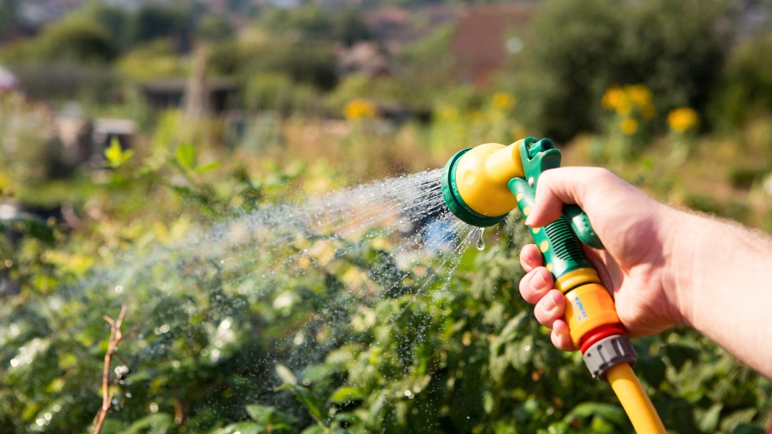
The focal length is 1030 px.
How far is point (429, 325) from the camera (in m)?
1.09
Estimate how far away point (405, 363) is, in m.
1.09
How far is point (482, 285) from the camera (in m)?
1.11
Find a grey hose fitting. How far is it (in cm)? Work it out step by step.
Pixel: (609, 354)
Edges: (586, 365), (631, 344)
Apparent size = sqrt((631 - 586)^2 + (365 - 344)^2) = 50 px
Real size ≈ 4.0 cm
Depth = focal length * real size / apparent size = 1030 * 4.0 / 50 = 82.4 cm
